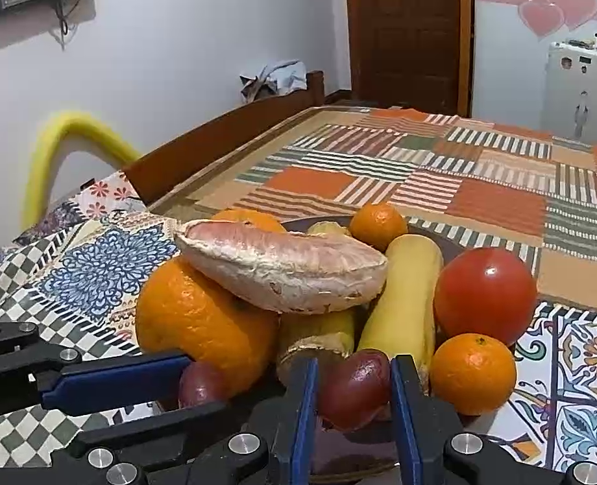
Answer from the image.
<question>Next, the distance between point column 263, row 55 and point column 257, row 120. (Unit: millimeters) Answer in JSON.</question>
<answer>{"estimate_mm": 1115}</answer>
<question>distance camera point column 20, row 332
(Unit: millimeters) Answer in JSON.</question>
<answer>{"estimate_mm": 123}</answer>
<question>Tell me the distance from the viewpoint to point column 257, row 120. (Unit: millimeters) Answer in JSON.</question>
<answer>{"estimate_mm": 1118}</answer>
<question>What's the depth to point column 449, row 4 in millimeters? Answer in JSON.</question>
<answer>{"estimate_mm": 2082}</answer>
